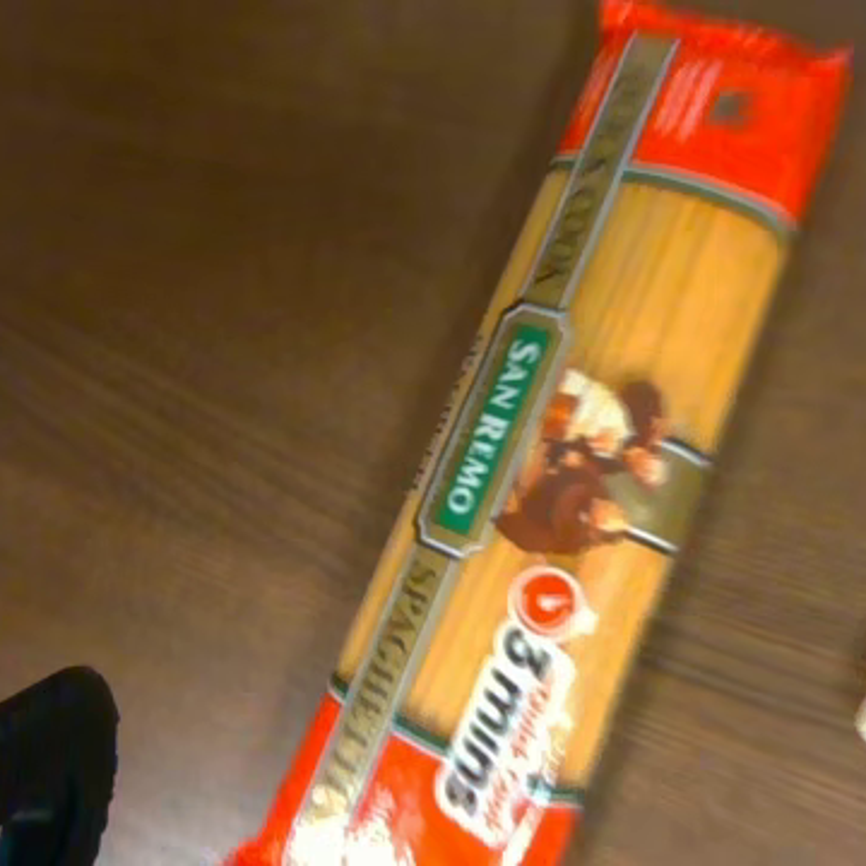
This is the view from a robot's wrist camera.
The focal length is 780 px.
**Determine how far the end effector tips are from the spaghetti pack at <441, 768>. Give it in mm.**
Distance from the claw tips to the spaghetti pack at <441, 768> is estimated at 139 millimeters.

